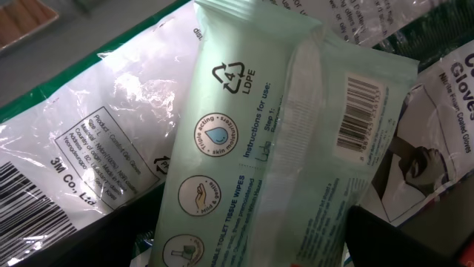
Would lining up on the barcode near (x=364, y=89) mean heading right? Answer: yes
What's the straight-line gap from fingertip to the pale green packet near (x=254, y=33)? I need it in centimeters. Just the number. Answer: 7
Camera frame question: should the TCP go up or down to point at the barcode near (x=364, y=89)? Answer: up
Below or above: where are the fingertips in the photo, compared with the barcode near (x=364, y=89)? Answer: below
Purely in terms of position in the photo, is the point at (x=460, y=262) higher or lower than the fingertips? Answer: lower
